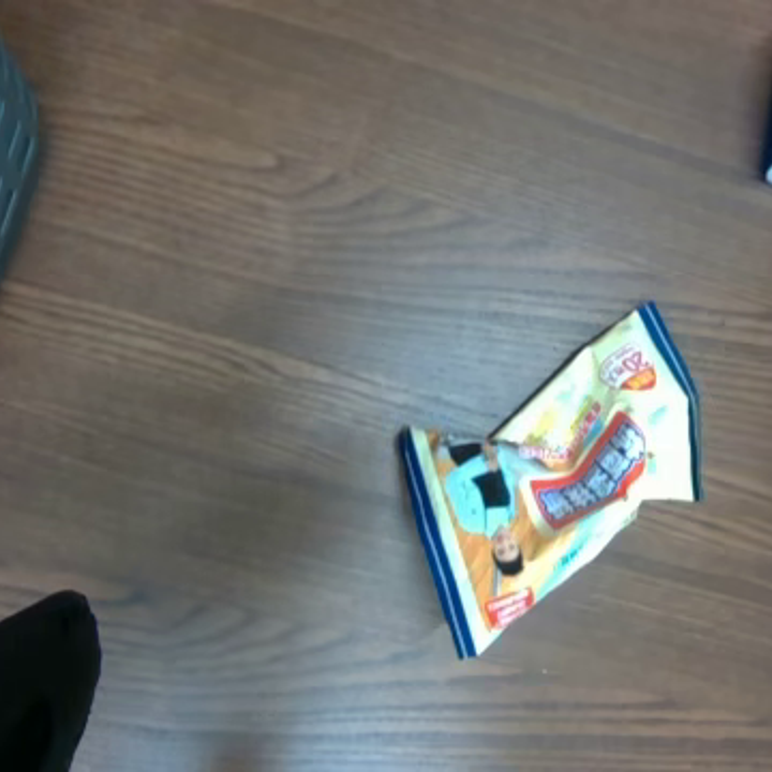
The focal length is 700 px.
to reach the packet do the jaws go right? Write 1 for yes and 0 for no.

1

